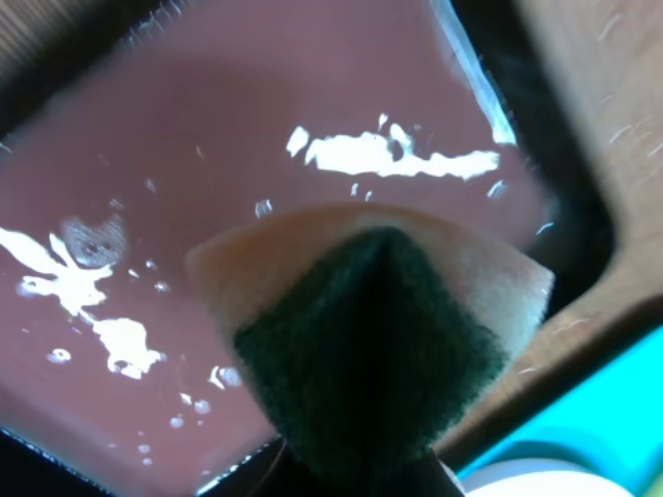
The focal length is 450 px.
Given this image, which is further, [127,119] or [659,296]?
[659,296]

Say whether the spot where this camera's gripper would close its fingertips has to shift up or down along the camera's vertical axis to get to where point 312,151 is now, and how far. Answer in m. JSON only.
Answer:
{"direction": "up", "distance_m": 0.073}

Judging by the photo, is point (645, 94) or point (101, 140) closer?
point (101, 140)

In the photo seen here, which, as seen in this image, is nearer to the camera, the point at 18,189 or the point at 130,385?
the point at 18,189

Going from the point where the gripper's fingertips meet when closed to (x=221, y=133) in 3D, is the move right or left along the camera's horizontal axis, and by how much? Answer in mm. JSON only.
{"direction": "left", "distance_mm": 45}

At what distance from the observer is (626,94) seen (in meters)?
0.194

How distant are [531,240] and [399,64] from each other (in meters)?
0.103

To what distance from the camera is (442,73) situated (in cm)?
17.6

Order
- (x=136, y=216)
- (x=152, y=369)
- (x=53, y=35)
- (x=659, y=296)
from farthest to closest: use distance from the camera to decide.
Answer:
(x=659, y=296), (x=152, y=369), (x=136, y=216), (x=53, y=35)

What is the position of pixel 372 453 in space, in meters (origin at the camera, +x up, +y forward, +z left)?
(-0.029, 0.064, -0.006)

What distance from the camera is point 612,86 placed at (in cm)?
19.1

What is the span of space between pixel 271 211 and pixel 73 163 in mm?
74

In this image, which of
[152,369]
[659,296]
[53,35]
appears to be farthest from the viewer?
[659,296]

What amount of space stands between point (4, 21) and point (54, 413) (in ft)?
0.515

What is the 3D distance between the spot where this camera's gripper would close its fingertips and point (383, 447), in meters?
0.032

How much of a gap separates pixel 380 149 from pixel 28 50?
0.419ft

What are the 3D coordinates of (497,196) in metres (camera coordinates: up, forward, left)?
(0.023, 0.199, -0.075)

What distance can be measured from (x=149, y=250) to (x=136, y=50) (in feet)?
0.244

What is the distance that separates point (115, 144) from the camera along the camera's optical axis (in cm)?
16.8

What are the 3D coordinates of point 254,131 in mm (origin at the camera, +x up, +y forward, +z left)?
(45, 174, 29)

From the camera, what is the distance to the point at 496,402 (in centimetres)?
24.8

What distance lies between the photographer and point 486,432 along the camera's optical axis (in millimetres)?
256

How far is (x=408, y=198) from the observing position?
19.3 cm

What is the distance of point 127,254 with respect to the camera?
0.601ft

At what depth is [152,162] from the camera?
17.2cm

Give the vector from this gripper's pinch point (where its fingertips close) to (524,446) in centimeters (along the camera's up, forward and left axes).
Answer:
(-8.4, 16.4, -11.1)

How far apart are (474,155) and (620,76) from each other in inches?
2.97
